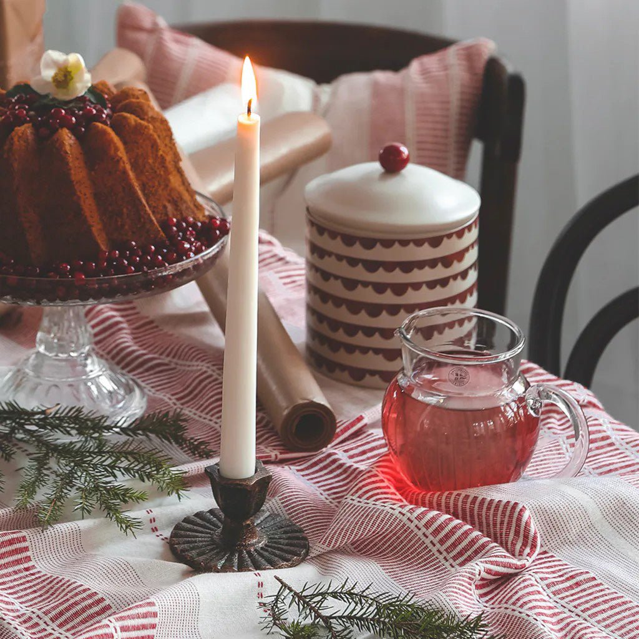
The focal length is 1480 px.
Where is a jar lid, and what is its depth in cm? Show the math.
Position in the image: (391, 201)
Edge pixels: (305, 197), (479, 204)
Size in the image = √((479 − 305)² + (204 − 197)²) = 174 px
Real size ≈ 13.1 cm
Depth = focal length × real size ÷ size in the image = 1480 × 13.1 ÷ 174 = 111.4 cm
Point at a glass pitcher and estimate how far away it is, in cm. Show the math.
Position in the image: (468, 402)
Edge pixels: (403, 324), (555, 475)
Size in the image = √((555 − 403)² + (475 − 324)²) = 214 px
Real size ≈ 14.1 cm
Depth = focal length × real size ÷ size in the image = 1480 × 14.1 ÷ 214 = 97.5 cm
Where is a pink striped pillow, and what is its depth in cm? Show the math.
Position in the image: (344, 103)
Edge pixels: (120, 45), (472, 129)
Size in the image = √((472 − 120)² + (129 − 45)²) = 362 px
Real size ≈ 41.7 cm
Depth = focal length × real size ÷ size in the image = 1480 × 41.7 ÷ 362 = 170.5 cm
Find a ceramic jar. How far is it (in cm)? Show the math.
Position in the image: (383, 264)
Edge pixels: (331, 377), (425, 168)
Size in the image = √((425 − 331)² + (377 − 168)²) = 229 px
Real size ≈ 17.5 cm
Depth = focal length × real size ÷ size in the image = 1480 × 17.5 ÷ 229 = 113.1 cm
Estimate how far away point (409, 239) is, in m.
1.11
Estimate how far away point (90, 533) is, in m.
0.95
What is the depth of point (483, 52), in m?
1.69
